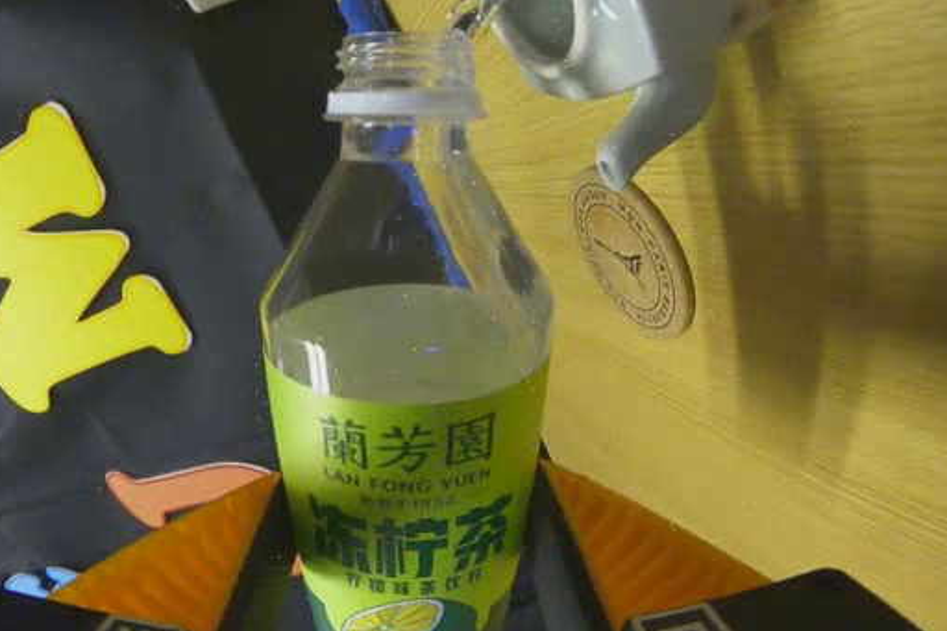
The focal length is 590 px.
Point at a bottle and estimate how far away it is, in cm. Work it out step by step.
Location: (405, 306)
Opposite edges: (265, 345), (545, 371)
Size in pixels = sqrt((545 - 265)^2 + (371 - 345)^2) = 281 px
Actual size ≈ 5.3 cm
Distance = focal length * actual size / size in pixels = 590 * 5.3 / 281 = 11.1 cm
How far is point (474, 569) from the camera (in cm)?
11.0
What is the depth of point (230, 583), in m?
0.086
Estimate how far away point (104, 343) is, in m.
0.633
